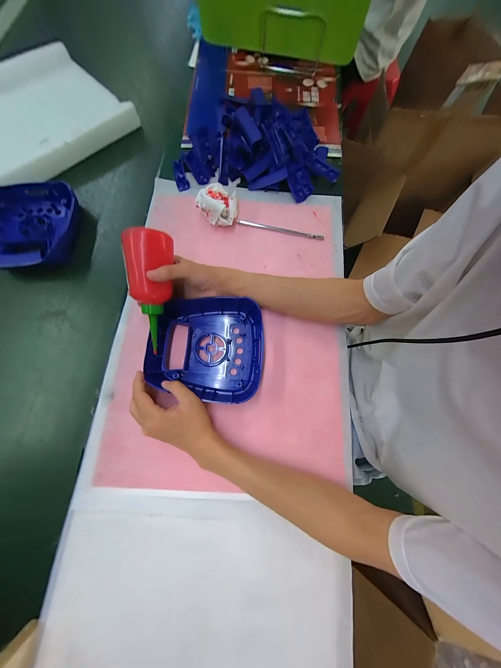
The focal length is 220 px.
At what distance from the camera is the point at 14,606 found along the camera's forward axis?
1.180 feet

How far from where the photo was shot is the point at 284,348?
390 mm

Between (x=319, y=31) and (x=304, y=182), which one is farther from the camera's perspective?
(x=319, y=31)

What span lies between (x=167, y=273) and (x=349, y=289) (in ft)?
0.90

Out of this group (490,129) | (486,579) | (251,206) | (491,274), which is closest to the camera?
(486,579)

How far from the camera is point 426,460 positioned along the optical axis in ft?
0.91

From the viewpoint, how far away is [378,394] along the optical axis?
40.1 centimetres

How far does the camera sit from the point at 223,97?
502 millimetres

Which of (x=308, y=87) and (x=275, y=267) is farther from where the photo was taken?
(x=308, y=87)

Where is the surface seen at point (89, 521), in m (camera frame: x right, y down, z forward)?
(-0.223, 0.261, 0.300)

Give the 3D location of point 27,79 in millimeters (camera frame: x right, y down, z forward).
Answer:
(-510, -582, 494)

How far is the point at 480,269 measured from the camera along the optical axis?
215 millimetres

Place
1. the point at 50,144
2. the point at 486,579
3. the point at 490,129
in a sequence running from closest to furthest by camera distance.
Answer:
1. the point at 486,579
2. the point at 50,144
3. the point at 490,129

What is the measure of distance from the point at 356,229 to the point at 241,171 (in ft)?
3.18

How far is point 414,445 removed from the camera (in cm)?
30.7

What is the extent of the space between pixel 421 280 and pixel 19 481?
894 mm

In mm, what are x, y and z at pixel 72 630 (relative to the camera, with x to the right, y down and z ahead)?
(-219, 366, 266)

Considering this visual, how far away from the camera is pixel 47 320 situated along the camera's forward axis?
0.38m

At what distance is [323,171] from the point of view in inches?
18.49

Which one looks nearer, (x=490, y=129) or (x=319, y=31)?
(x=319, y=31)

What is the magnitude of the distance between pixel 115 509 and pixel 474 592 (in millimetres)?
397

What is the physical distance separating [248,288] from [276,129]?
37.5 cm

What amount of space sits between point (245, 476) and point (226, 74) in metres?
0.89
